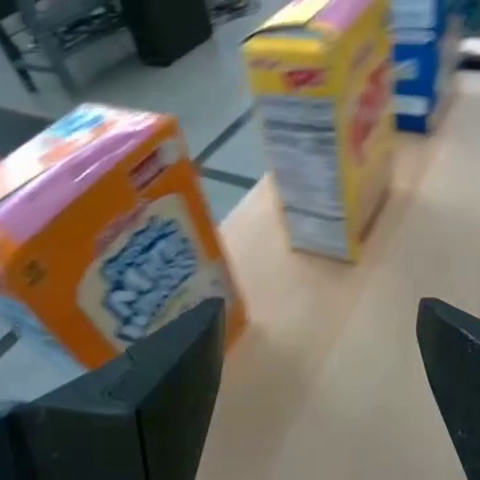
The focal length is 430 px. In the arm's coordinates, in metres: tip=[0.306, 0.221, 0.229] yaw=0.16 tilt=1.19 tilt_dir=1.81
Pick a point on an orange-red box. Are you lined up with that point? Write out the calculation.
Orange-red box: at (99, 240)
Where the gripper would land if it went straight down: (360, 458)
Offset right in the image: about -0.063 m
Offset up in the image: about 0.025 m
Image right, in the arm's axes = (cos(yaw), sin(yaw)) = (cos(0.16), sin(0.16)) = (0.987, 0.159)
Image up, in the arm's axes = (-sin(yaw), cos(yaw)) = (-0.159, 0.987)
Move = offset right * image right + offset up * image up = -0.063 * (0.987, 0.159) + 0.025 * (-0.159, 0.987) = (-0.066, 0.015) m
New position = tip + move = (0.306, 0.221) + (-0.066, 0.015) = (0.240, 0.236) m
Length of the move = sqrt((-0.066)^2 + 0.015^2) = 0.068 m
Lined up (within 0.02 m)? 0.068 >= 0.02, so no
